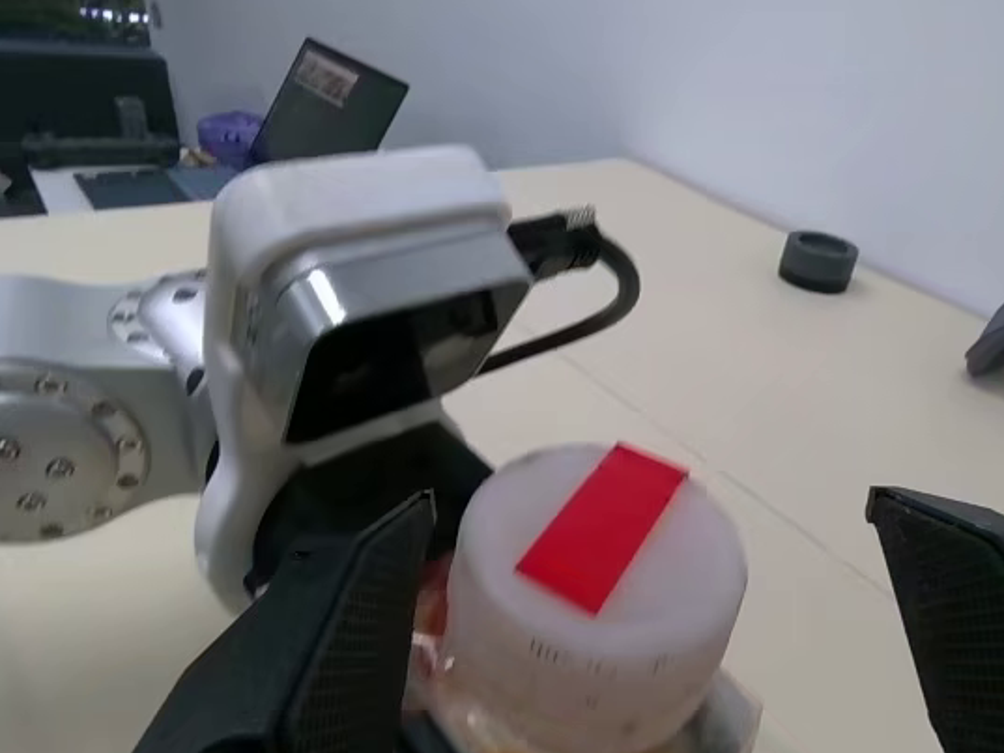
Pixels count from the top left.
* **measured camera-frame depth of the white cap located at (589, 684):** 0.096 m
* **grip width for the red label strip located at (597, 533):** 0.013 m
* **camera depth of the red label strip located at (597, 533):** 0.106 m
